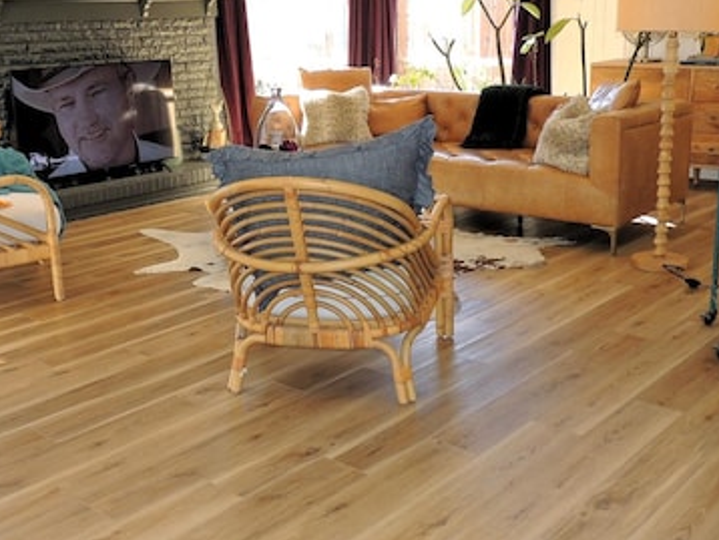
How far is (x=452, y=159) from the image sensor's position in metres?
5.63

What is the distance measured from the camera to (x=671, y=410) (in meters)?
3.08

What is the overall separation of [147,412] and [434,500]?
1129mm

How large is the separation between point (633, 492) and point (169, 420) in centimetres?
151

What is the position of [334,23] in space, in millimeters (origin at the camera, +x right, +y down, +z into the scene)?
(-246, -2410, 8733)

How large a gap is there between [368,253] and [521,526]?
98 centimetres

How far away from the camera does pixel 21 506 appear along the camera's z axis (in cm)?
253

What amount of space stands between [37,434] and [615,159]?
327cm

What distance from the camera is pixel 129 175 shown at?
269 inches

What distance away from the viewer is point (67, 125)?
6454 millimetres

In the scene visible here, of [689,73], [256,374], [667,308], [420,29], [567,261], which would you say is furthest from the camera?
[420,29]

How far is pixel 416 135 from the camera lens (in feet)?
10.0

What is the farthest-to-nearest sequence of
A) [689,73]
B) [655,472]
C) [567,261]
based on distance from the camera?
[689,73] → [567,261] → [655,472]

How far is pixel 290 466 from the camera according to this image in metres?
2.74

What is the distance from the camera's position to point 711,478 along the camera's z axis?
8.62 feet

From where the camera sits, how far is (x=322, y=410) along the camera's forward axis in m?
3.13

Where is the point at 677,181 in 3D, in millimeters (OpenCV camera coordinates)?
(1906, -531, 5443)

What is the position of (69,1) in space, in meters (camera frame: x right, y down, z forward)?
(-2.08, -1.93, 6.35)

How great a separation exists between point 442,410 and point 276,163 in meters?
1.01

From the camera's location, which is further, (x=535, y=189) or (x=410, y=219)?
(x=535, y=189)

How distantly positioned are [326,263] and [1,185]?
2035 millimetres

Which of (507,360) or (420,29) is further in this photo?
(420,29)

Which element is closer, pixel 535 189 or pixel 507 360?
pixel 507 360
